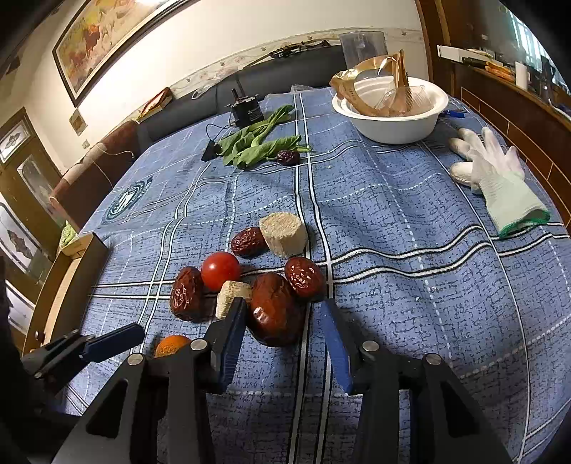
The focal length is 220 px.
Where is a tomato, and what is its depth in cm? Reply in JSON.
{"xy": [220, 270], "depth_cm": 14.3}
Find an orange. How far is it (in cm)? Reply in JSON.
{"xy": [171, 345], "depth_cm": 11.5}
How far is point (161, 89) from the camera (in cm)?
118.2
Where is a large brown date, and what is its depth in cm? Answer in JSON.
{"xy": [272, 308], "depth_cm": 11.2}
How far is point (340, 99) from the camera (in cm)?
22.0
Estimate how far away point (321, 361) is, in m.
0.108
